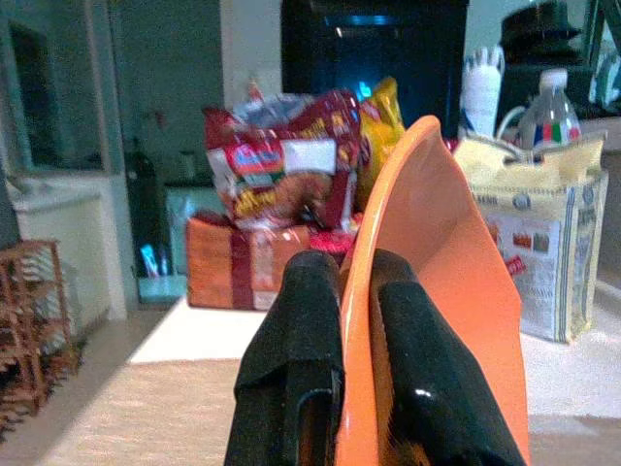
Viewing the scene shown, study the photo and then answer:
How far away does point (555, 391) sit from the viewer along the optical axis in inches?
13.68

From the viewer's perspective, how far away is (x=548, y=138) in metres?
0.472

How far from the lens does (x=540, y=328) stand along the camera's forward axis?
1.421ft

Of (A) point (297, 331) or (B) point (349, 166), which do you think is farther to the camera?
(B) point (349, 166)

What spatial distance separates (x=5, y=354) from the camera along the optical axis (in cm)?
132.3

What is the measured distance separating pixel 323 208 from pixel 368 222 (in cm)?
40.4

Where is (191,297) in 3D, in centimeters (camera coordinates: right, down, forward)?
(-16.5, 8.9, 52.7)

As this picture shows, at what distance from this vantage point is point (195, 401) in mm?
336

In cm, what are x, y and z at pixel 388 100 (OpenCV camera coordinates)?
(9.2, -16.0, 47.8)

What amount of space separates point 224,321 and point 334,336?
0.457 metres

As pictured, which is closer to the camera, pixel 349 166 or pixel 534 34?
pixel 349 166

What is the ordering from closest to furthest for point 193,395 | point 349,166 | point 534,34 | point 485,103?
point 193,395 → point 349,166 → point 485,103 → point 534,34

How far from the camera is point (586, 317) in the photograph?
45.3 cm

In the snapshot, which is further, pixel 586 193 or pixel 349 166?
pixel 349 166

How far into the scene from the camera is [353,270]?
79 millimetres

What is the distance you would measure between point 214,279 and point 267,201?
0.408 ft

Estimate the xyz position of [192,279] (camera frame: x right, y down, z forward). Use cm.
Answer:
(-16.1, 6.4, 51.9)

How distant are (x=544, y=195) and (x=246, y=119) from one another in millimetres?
359

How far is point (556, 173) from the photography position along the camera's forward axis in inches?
15.92

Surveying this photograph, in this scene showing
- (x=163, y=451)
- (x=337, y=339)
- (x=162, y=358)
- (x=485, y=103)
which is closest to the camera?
(x=337, y=339)

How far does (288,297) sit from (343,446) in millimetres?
26

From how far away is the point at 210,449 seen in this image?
28.2 cm
